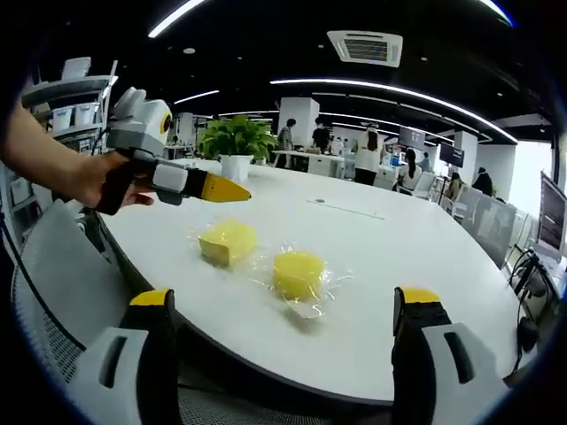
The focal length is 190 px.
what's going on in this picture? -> a gripper camera looks over a white table with two yellow items in clear plastic wrap, while someone's arm reaches in from the left with another gripper-like device and people are around in the office behind.
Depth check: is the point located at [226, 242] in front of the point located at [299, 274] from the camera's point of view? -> no
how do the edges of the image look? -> the corners are dark and the view is curved, like it came from a fisheye lens.
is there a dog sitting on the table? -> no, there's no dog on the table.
